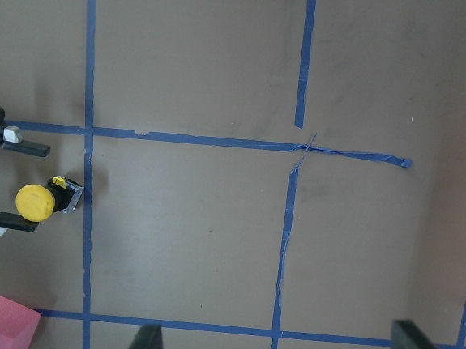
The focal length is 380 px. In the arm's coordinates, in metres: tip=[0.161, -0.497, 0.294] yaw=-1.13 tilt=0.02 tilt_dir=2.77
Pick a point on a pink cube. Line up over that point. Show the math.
Pink cube: pixel (11, 323)
Where the gripper would land: (261, 214)
Offset right in the image ≈ -0.302 m
Offset up in the image ≈ -0.120 m
Image right, in the arm's axes = (cos(yaw), sin(yaw)) = (cos(-1.13), sin(-1.13)) = (0.427, -0.904)
Image up, in the arm's axes = (-sin(yaw), cos(yaw)) = (0.904, 0.427)
Move = offset right × image right + offset up × image up = -0.302 × (0.427, -0.904) + (-0.120) × (0.904, 0.427) = (-0.237, 0.222) m
Goal = tip + move = (0.161, -0.497) + (-0.237, 0.222) = (-0.076, -0.275) m
Length of the move = √((-0.237)² + 0.222²) = 0.325 m
Lined up before moving (within 0.02 m)? 0.325 ≥ 0.02, so no
